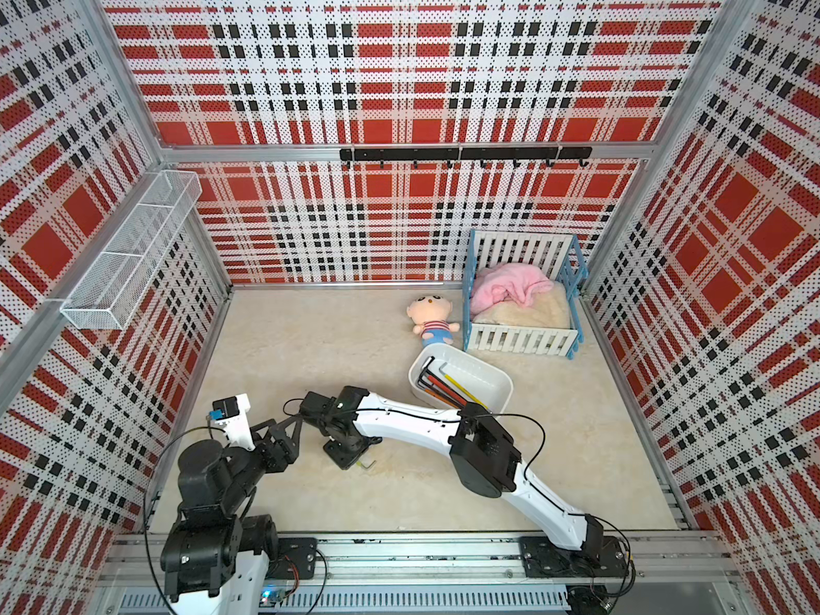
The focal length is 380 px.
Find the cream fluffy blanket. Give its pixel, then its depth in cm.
(551, 310), 105.9 cm
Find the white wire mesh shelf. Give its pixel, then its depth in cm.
(105, 297), 69.5 cm
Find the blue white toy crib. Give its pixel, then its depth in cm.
(521, 290), 101.5 cm
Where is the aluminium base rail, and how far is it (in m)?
(317, 578), 0.738 m
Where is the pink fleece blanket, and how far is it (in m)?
(494, 282), 1.008 m
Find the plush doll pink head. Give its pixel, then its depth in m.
(431, 314), 1.061 m
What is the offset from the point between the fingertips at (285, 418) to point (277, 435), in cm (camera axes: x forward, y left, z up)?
-9.0, -1.1, -0.5
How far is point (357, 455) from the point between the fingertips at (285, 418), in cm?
18.3
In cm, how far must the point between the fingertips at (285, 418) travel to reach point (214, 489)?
20.7
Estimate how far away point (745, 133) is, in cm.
71.2
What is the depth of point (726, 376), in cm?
75.4
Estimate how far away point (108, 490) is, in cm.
75.9
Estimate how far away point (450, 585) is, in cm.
72.7
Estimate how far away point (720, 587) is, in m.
0.72
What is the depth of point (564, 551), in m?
0.65
